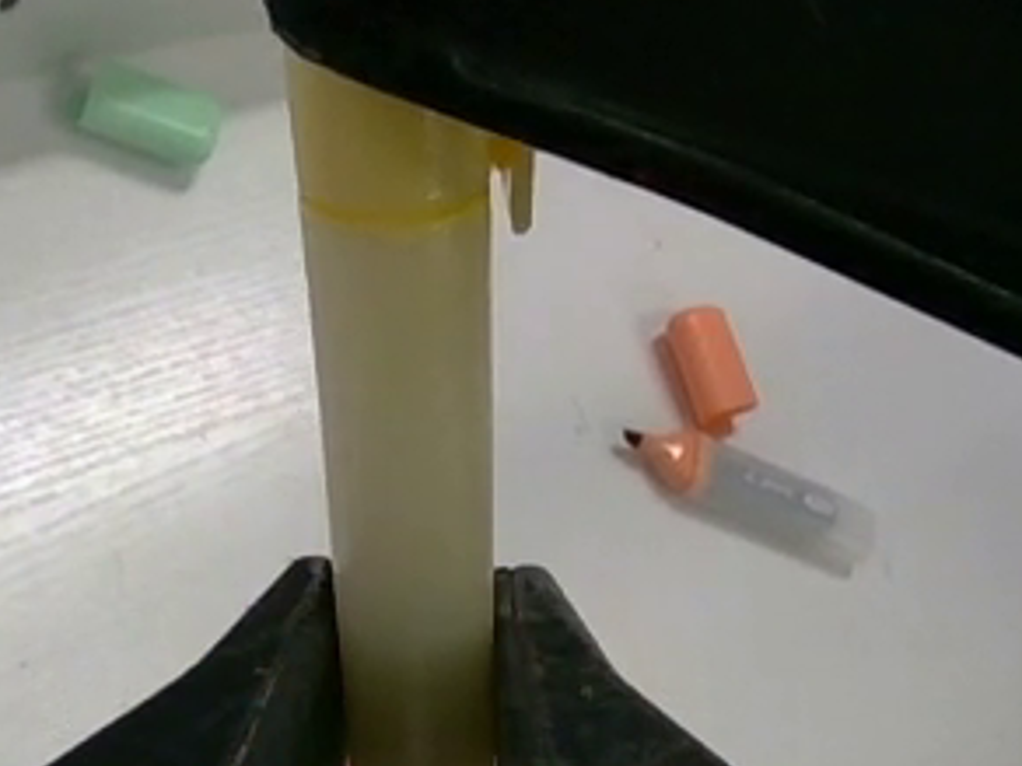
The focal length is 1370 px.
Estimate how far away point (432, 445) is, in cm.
10.9
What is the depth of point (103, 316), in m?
0.398
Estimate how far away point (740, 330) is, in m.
0.510
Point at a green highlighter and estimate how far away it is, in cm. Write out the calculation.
Pixel: (141, 113)
Opposite edges: (87, 93), (215, 140)
Apparent size = sqrt((215 - 87)^2 + (140 - 93)^2) = 136 px
Physical size: about 3.9 cm
Depth = focal length * physical size / apparent size = 1370 * 3.9 / 136 = 39.3 cm
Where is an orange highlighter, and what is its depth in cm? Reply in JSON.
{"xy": [719, 480], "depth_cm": 46.7}
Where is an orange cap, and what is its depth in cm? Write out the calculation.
Pixel: (701, 351)
Opposite edges: (685, 314), (731, 431)
Apparent size = sqrt((731 - 685)^2 + (431 - 314)^2) = 126 px
Physical size: about 4.4 cm
Depth = focal length * physical size / apparent size = 1370 * 4.4 / 126 = 47.8 cm
